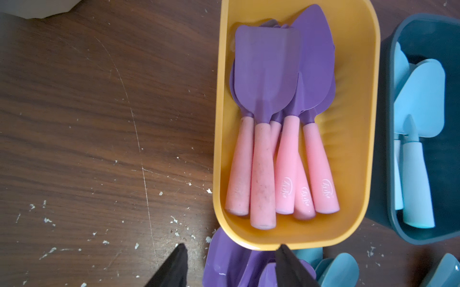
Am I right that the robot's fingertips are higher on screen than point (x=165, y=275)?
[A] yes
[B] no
[A]
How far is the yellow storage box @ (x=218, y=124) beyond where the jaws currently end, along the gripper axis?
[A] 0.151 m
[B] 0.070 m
[B]
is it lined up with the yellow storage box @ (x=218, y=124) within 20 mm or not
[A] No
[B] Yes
[A]
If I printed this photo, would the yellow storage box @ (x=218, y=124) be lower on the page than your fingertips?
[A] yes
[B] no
[B]
